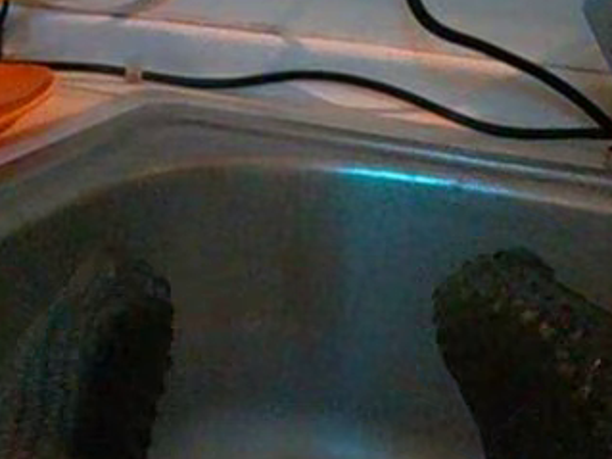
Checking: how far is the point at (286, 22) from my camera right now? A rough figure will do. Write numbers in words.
forty-six centimetres

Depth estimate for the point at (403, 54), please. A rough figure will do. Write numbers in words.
forty-four centimetres

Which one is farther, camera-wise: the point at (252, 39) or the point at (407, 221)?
the point at (252, 39)

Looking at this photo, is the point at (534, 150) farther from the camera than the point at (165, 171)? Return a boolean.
true

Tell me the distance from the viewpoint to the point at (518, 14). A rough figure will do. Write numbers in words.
forty-two centimetres

